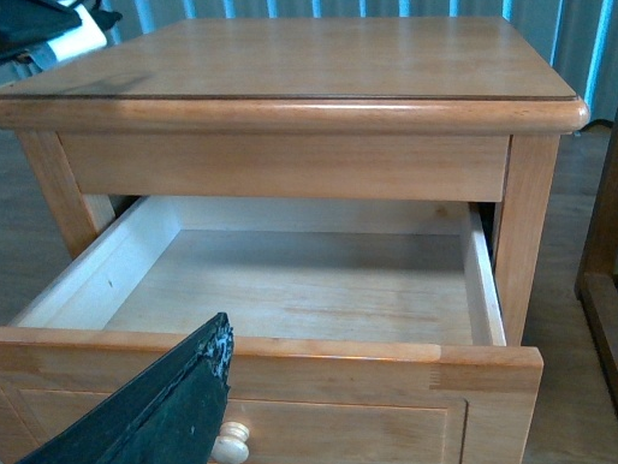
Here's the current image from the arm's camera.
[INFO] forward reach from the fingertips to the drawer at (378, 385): 11cm
